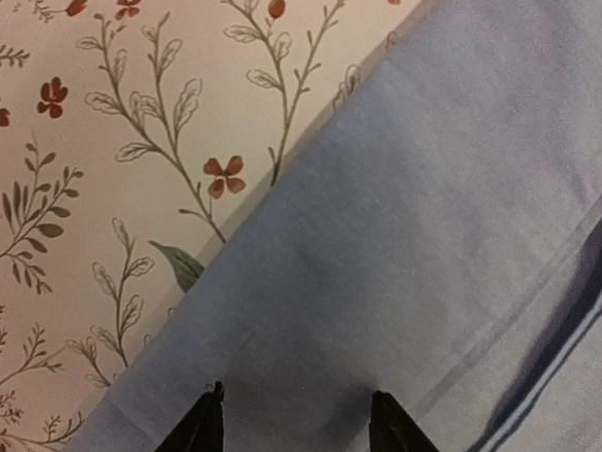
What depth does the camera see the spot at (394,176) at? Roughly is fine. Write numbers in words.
ninety-eight millimetres
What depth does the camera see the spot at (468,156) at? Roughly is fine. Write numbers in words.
ninety-five millimetres
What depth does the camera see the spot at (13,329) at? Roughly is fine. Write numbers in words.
one hundred twenty-two millimetres
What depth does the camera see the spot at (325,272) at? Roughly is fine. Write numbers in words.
one hundred four millimetres
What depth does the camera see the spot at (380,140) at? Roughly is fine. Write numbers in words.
ninety-eight millimetres
